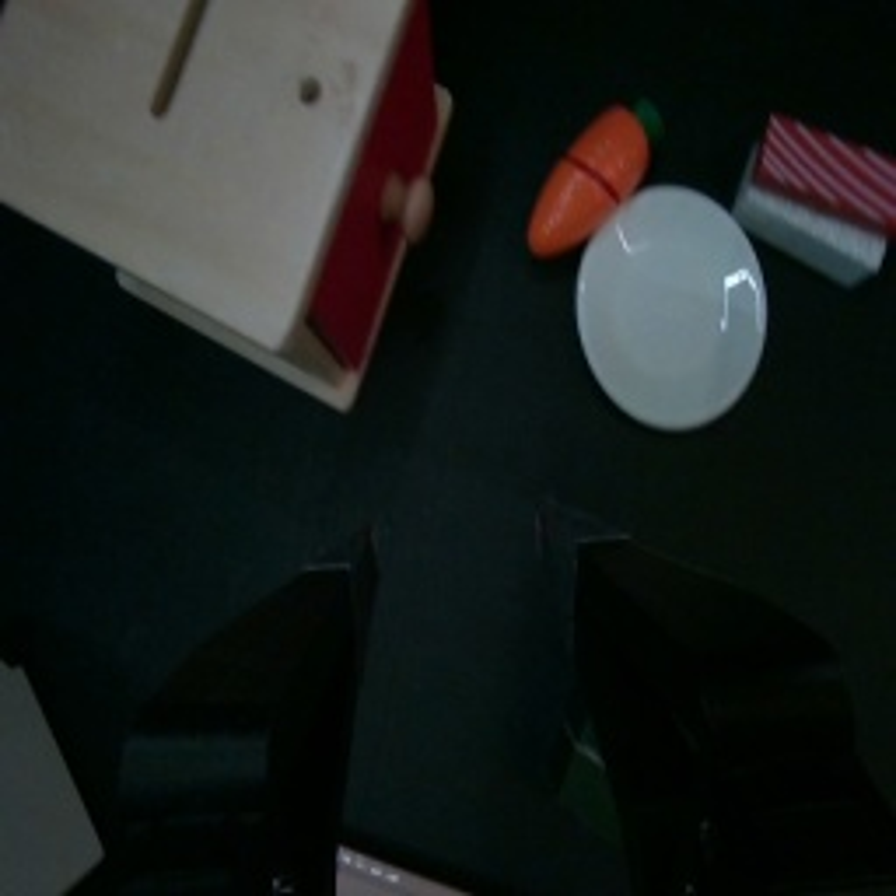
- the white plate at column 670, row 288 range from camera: 0.323 metres
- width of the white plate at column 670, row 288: 0.108 metres
